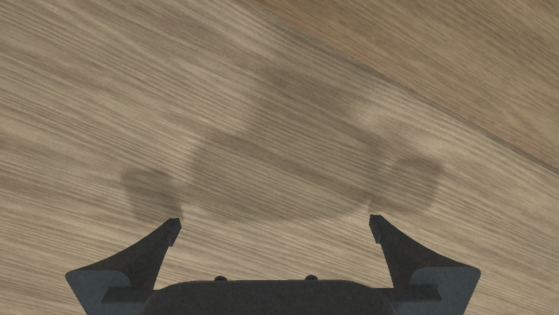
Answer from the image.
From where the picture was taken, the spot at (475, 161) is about 14.5 centimetres away.
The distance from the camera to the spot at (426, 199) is 15.7 centimetres.
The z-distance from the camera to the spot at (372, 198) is 15.6 centimetres.
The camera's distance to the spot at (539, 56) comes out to 73.7 centimetres.
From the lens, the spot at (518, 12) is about 68.7 centimetres away.
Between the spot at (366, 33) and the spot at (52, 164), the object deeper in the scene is the spot at (366, 33).
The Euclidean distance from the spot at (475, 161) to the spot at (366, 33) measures 66.1 centimetres.
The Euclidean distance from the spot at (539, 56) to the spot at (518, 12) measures 14.6 centimetres.
